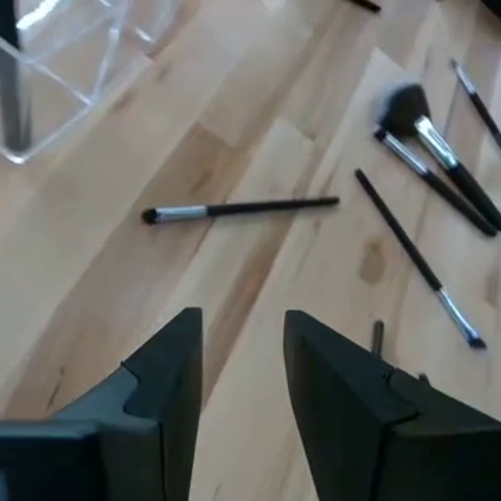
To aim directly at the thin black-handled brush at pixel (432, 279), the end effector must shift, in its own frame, down.
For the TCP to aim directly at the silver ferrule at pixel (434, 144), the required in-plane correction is 170 mm to the right and 16 mm up.
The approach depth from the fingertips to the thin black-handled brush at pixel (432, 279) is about 197 mm.
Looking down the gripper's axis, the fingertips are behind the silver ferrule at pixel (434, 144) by 276 mm.
